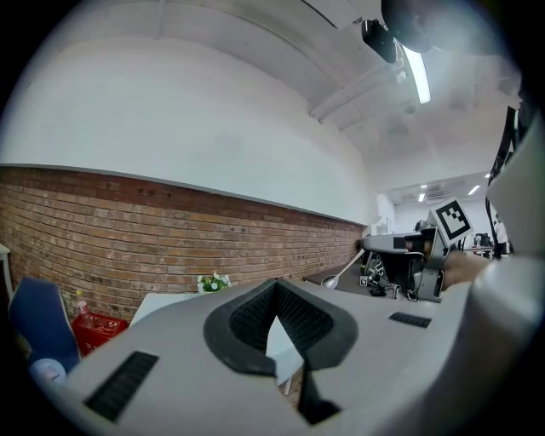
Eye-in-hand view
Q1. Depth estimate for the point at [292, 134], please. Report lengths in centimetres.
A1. 113.5 cm

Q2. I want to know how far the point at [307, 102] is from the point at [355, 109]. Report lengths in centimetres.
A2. 78.0 cm

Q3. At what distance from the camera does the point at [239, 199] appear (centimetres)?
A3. 93.5 cm

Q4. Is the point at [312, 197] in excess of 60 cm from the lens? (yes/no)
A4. yes

